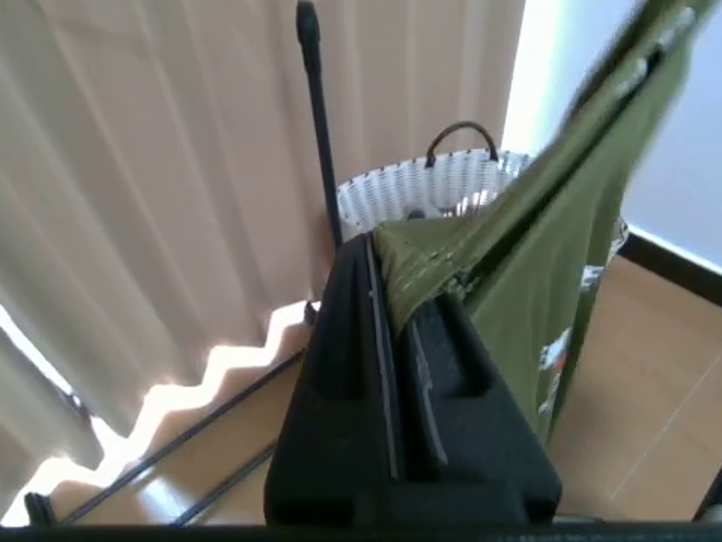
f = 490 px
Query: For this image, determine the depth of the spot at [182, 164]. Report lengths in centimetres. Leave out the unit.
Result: 85.9
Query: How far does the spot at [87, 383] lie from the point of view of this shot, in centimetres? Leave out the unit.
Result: 96.5
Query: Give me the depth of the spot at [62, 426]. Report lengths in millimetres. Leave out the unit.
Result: 969
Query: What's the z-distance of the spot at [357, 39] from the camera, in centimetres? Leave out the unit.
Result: 98.7
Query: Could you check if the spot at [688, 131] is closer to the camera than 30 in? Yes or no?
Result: no
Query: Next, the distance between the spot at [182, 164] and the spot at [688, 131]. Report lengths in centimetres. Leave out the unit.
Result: 112.6
